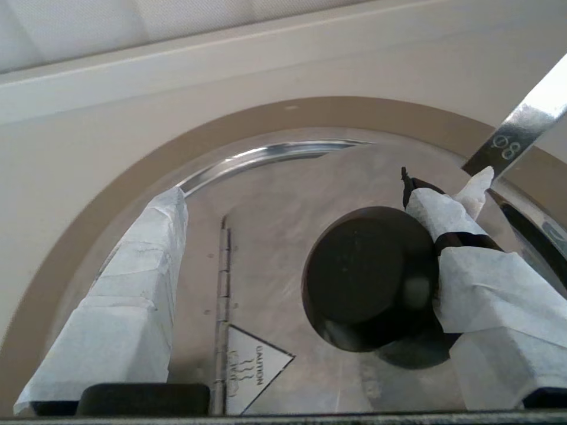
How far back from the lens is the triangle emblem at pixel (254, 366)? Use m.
~0.162 m

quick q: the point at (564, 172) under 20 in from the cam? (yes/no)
yes

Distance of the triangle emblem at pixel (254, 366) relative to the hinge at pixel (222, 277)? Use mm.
~47 mm

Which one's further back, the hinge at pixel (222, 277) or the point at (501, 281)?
the hinge at pixel (222, 277)

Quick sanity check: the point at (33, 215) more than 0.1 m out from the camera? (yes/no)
yes

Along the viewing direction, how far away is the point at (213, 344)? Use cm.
~17.0 cm

